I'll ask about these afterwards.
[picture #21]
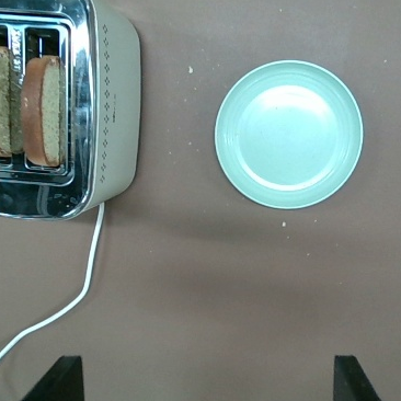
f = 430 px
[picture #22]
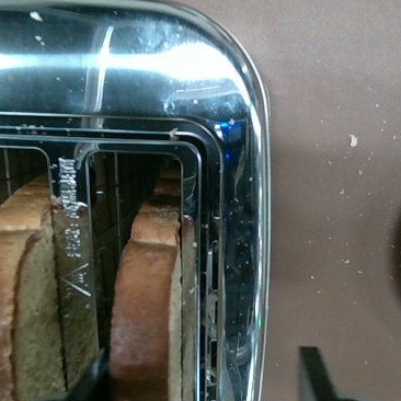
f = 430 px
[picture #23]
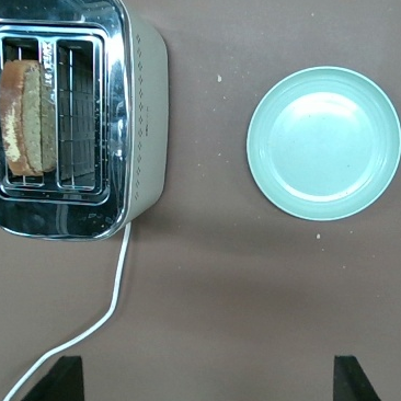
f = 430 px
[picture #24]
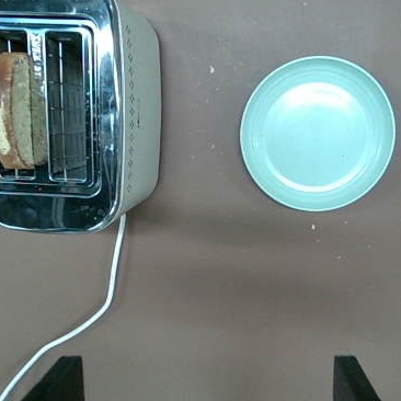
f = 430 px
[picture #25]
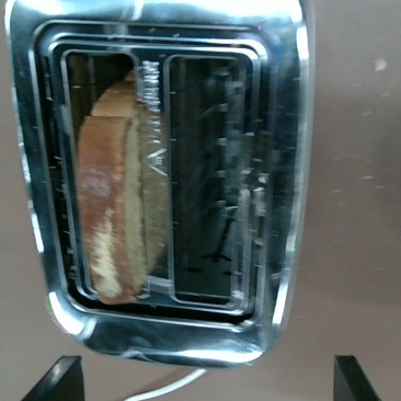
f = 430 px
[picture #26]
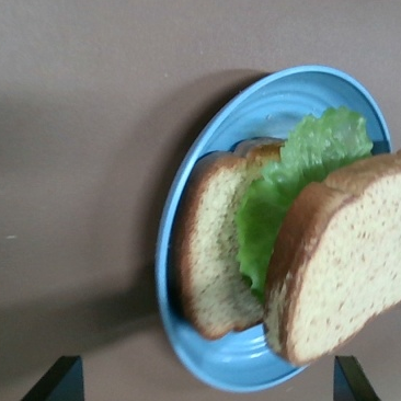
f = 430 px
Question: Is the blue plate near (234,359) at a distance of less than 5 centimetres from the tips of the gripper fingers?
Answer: no

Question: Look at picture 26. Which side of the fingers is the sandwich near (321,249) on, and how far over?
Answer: right: 4.9 centimetres

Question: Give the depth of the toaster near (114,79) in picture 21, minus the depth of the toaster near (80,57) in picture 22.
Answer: 32.6 centimetres

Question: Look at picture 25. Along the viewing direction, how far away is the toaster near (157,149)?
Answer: 21.8 centimetres

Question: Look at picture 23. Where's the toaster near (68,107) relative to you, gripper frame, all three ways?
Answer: left: 16.0 centimetres; up: 13.5 centimetres; forward: 27.4 centimetres

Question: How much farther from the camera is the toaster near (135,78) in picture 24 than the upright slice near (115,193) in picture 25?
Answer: 25.7 centimetres

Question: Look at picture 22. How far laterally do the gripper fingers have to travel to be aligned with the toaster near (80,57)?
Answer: left: 4.5 centimetres

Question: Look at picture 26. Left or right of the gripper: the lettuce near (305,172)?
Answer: right

